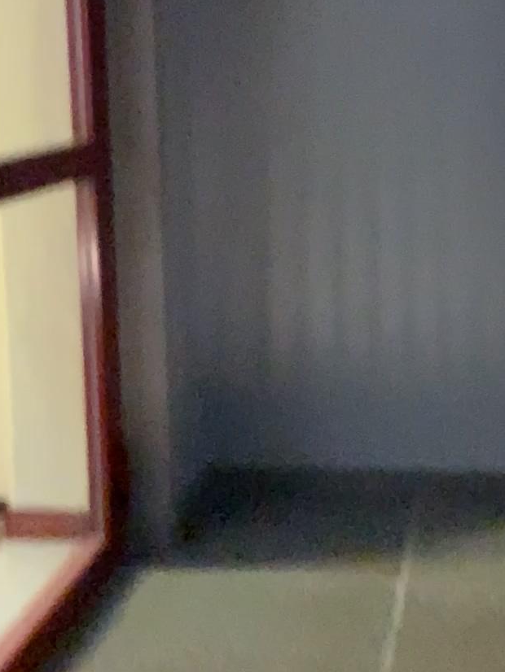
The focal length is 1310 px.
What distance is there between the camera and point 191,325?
3.93 meters

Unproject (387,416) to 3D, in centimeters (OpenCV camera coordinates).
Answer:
(40, 24, 386)

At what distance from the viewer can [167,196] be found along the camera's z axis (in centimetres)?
382

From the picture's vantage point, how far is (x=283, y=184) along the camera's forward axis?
3767 mm

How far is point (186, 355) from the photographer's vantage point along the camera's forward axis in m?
3.96

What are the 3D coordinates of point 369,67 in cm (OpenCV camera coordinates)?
(33, -75, 364)

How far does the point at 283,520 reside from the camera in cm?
364

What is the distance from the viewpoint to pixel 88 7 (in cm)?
320

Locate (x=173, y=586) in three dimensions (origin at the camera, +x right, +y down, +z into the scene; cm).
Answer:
(-19, 60, 322)

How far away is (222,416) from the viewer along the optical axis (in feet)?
13.0

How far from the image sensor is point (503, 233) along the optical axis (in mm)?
3664

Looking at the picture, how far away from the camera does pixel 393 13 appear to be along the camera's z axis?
359 cm
